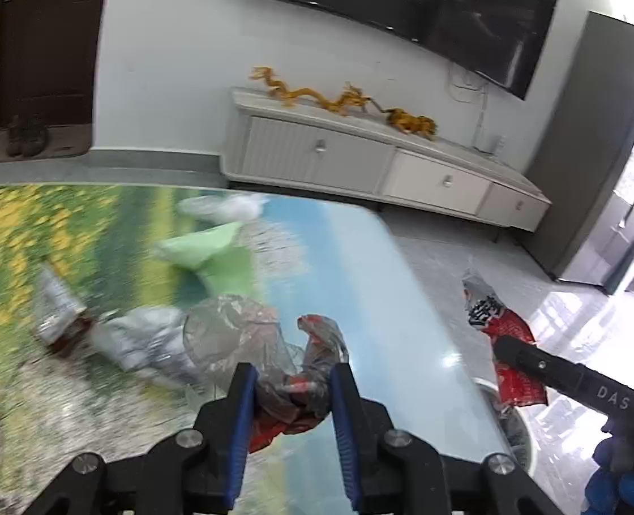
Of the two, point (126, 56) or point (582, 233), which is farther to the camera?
point (582, 233)

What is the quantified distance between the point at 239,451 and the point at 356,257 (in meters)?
0.342

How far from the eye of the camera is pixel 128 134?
128.5cm

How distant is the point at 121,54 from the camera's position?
1.058 meters

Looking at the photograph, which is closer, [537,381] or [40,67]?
[537,381]

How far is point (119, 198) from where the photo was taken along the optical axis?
1.211ft

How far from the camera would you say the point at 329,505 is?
178mm

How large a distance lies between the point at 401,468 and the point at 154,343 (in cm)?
17.5

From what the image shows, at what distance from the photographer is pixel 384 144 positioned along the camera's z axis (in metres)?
1.301

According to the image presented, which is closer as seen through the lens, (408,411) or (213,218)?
(408,411)

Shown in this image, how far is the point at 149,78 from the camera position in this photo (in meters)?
1.164

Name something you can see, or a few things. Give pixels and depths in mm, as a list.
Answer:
- green bag (209, 252): 284 mm
- table (16, 252): 254 mm

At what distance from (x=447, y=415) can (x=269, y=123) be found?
42.95 inches

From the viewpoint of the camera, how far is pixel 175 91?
123.0cm

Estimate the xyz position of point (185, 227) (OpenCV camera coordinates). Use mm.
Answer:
(-143, -34, 359)

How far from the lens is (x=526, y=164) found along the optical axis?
1.928 metres

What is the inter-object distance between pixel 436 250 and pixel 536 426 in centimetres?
88.6

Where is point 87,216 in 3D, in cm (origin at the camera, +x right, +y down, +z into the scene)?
(-25.5, -5.1, 32.7)
